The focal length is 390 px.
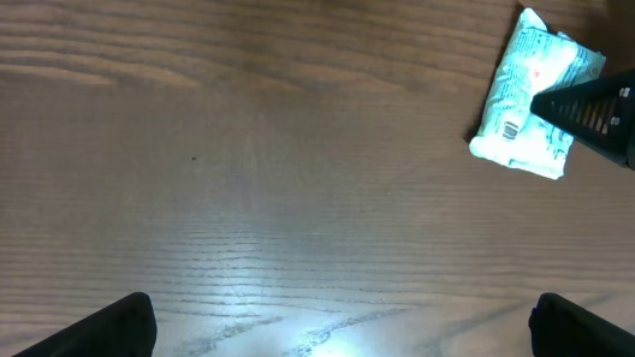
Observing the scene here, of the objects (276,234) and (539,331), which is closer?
(539,331)

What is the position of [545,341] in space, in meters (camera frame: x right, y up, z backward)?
(0.051, -0.037, -0.084)

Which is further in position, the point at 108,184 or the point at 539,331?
the point at 108,184

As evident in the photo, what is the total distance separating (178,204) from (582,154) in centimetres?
34.8

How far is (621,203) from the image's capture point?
341mm

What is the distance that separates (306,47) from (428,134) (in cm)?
12.2

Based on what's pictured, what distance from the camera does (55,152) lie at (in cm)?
29.7

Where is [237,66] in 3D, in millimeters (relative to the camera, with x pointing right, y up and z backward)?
(-61, 86, -305)

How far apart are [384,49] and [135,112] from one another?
199 mm

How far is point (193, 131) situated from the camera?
1.000ft

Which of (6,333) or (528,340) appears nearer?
(6,333)

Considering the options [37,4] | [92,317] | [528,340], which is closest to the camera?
[92,317]

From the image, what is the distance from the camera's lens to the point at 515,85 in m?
0.306

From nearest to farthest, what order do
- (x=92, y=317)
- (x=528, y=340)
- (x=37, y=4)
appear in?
(x=92, y=317)
(x=37, y=4)
(x=528, y=340)

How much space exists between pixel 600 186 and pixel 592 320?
33.5 cm

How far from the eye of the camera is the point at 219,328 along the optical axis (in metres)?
0.315

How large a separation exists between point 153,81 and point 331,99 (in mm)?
135

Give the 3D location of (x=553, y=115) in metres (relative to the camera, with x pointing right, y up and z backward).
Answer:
(0.183, 0.049, -0.291)

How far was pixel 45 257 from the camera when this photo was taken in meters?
0.301

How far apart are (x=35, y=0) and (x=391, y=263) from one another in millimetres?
333

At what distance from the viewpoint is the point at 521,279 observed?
0.336 meters

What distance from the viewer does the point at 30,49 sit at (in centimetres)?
29.2

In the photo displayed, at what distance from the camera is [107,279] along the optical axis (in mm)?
305
